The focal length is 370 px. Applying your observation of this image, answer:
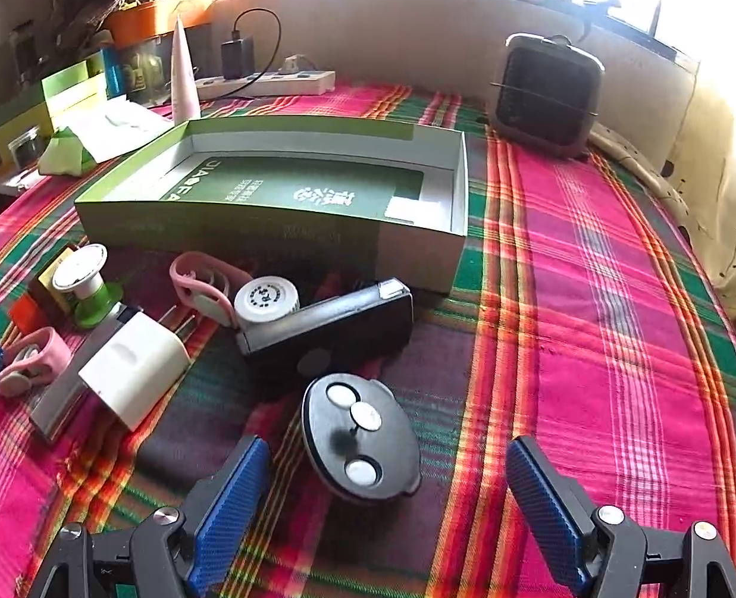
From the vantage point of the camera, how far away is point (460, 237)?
0.153m

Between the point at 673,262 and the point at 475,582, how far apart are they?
29.2 centimetres

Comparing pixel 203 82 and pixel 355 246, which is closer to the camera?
pixel 355 246

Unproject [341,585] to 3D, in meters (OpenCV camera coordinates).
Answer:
(-0.009, 0.086, 0.086)

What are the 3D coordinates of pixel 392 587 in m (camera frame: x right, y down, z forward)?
(0.007, 0.087, 0.085)

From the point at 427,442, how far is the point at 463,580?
2.03 inches

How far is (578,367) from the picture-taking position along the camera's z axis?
0.485 ft

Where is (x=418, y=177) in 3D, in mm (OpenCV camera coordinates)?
(37, -91, 261)

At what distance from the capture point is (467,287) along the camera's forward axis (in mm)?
181

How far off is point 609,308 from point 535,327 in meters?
0.060

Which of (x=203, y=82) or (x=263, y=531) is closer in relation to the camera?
(x=263, y=531)

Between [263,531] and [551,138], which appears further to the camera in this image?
[551,138]

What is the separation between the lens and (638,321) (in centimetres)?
17.4

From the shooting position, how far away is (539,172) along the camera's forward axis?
30.9cm

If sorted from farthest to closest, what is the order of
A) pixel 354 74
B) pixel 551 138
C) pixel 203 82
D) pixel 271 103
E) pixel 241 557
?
pixel 354 74 > pixel 203 82 > pixel 271 103 > pixel 551 138 > pixel 241 557

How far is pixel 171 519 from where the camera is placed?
0.202 ft

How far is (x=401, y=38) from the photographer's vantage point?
50.4cm

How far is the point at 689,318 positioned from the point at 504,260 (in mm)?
147

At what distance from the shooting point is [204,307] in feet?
0.505

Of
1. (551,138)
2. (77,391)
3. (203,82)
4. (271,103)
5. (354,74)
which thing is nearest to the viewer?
(77,391)

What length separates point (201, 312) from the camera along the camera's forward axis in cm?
15.8

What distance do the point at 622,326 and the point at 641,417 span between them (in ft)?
0.194

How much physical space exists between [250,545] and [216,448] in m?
0.037
